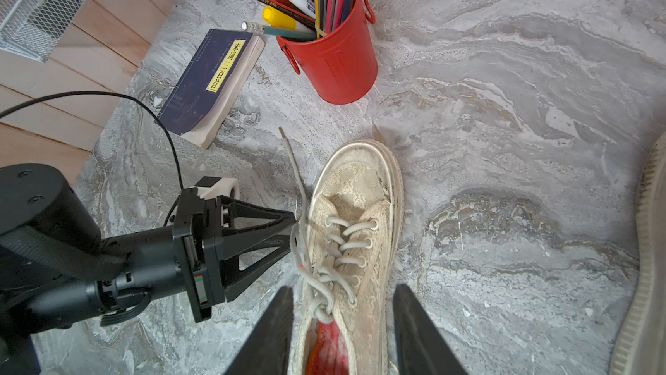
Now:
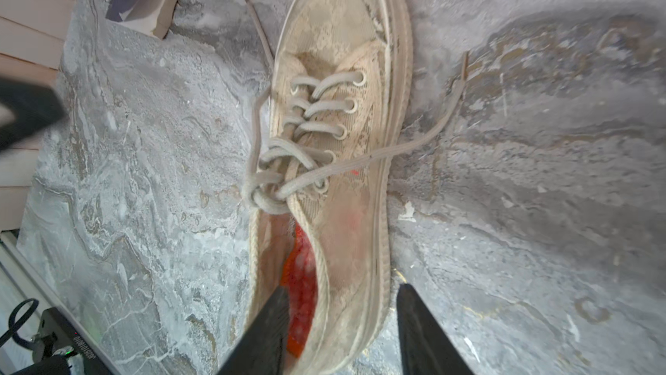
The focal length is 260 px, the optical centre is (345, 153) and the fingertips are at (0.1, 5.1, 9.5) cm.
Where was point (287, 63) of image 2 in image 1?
[322, 203]
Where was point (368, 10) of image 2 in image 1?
[380, 181]
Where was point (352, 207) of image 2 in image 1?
[369, 316]
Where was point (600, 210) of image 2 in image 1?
[521, 322]
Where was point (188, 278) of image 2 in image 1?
[204, 367]
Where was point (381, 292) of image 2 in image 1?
out of view
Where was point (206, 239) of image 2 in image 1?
[227, 329]
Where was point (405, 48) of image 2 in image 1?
[400, 201]
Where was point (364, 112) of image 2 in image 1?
[377, 248]
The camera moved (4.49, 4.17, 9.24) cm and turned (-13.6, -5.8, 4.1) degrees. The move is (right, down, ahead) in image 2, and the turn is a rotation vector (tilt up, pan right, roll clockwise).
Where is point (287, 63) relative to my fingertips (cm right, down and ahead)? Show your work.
Same point in image 1: (322, 203)
Lens distortion: small, but non-square pixels can throw off triangulation
Depth ≈ 18.0 cm
Right of the camera ≈ -4.0 cm
Down from the camera ≈ -5.8 cm
From the fingertips = (right, down, depth) - fingertips = (-4.0, -5.8, 18.0) - (0.1, 5.1, 9.5) = (-4.1, -10.9, 8.5) cm
Is that point where the fingertips would close? no
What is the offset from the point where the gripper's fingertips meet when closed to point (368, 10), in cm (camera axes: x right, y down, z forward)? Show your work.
Same point in image 1: (380, 181)
Lens distortion: small, but non-square pixels can throw off triangulation
Depth ≈ 16.0 cm
Right of the camera ≈ 1.4 cm
Down from the camera ≈ -8.2 cm
From the fingertips = (right, down, depth) - fingertips = (1.4, -8.2, 16.0) - (0.1, 5.1, 9.5) = (1.3, -13.3, 6.5) cm
Is that point where the fingertips would close? no
